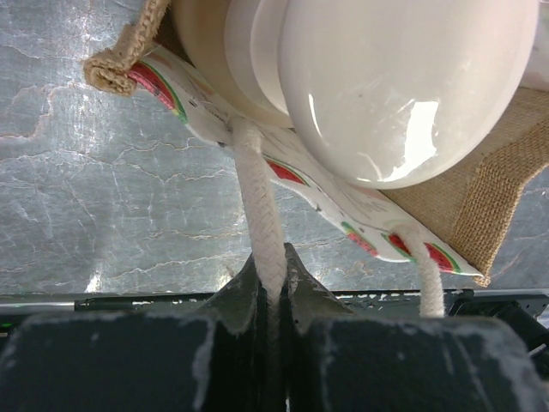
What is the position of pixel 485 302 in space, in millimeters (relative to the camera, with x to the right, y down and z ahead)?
(297, 140, 477)

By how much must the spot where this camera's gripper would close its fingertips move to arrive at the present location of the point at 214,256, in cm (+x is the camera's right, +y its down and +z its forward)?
(-5.8, 2.8, 16.1)

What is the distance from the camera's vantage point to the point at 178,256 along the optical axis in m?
0.298

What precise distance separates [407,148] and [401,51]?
0.027 metres

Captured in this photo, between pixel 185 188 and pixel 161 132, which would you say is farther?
pixel 185 188

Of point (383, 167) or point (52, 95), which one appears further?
point (52, 95)

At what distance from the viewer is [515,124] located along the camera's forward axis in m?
0.182

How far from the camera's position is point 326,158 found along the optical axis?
98mm

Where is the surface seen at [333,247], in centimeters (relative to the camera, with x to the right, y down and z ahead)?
(5.6, 4.4, 34.8)

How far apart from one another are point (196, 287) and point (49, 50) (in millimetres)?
219

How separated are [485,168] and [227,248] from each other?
0.701ft

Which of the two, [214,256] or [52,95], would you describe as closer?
[52,95]

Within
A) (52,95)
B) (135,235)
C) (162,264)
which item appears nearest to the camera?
(52,95)

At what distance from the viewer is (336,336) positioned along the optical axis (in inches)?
1.30

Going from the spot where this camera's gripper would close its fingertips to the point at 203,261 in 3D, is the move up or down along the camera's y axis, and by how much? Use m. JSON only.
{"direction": "down", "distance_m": 0.033}

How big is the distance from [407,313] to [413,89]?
0.420 meters

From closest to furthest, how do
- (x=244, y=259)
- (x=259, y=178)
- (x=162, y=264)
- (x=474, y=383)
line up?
1. (x=474, y=383)
2. (x=259, y=178)
3. (x=162, y=264)
4. (x=244, y=259)

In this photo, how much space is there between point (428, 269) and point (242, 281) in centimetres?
10.4

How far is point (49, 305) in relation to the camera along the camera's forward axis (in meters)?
0.283

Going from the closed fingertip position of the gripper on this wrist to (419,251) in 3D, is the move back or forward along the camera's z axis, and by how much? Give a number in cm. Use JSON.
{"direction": "forward", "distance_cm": 1.9}

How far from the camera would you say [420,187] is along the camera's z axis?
0.223 m

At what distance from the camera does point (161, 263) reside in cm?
29.7

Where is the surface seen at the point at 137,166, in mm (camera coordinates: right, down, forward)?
(-107, -29, 251)

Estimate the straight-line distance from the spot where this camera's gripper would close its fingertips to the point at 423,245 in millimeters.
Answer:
79

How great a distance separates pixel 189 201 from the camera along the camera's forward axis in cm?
27.7

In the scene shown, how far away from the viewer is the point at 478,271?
0.608ft
